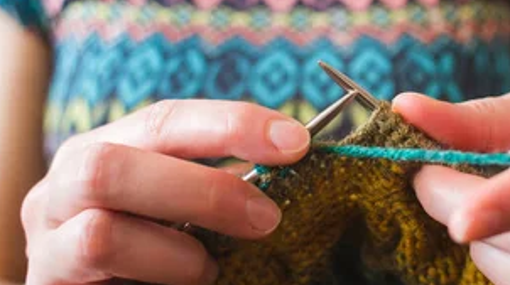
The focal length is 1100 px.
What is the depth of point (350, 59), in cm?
43.6
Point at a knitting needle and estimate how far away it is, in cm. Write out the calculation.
Position in the image: (311, 130)
Endpoints: (183, 231), (357, 91)
Apparent size = √((357 - 183)² + (231 - 91)²) = 223 px
True size ≈ 6.6 cm
Depth = focal length · true size / apparent size = 1100 · 6.6 / 223 = 32.6 cm
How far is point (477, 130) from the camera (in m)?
0.326
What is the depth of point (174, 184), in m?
0.313
